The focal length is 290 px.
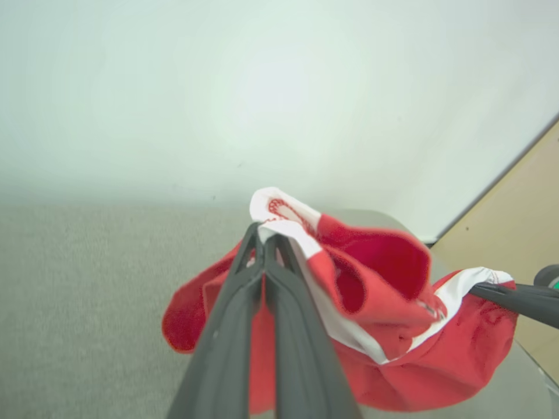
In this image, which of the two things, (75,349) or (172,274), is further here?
(172,274)

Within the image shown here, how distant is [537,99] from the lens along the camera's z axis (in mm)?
865

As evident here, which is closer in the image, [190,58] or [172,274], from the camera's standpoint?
[172,274]

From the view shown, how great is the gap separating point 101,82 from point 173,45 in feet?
0.354

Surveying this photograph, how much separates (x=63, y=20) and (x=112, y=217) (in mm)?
233

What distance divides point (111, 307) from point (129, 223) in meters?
0.104

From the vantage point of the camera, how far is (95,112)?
0.367 m

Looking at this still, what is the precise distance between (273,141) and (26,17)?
1.274 ft

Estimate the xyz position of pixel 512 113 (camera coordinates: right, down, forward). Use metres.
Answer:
(0.695, -0.288, 0.871)

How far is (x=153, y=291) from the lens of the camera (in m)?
0.301

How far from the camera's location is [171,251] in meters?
0.349

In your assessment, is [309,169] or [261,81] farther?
[309,169]

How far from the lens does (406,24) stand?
1.709 feet

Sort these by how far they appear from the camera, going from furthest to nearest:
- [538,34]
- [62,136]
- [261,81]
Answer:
[538,34] → [261,81] → [62,136]

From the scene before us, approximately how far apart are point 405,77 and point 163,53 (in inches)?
19.18

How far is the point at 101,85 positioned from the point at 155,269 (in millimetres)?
252

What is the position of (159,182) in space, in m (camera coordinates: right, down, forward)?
(-0.210, -0.047, 0.485)

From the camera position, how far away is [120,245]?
33.3 centimetres

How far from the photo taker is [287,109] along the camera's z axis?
0.516 metres

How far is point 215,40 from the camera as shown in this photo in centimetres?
38.6

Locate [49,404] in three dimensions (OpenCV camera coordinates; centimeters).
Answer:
(-16.4, 14.1, 18.9)

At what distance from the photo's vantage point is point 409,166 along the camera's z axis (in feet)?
2.709

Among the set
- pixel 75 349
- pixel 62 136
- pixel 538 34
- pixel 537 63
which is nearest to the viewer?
pixel 75 349
